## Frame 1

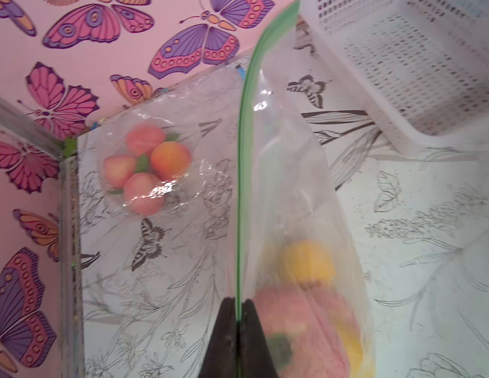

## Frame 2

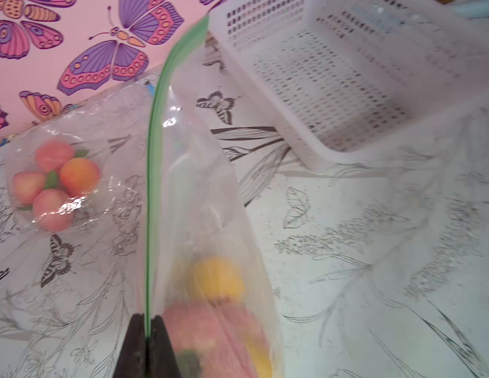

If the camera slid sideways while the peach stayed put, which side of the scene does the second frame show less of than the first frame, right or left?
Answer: Left.
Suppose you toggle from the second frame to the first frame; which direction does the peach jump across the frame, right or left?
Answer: Right.
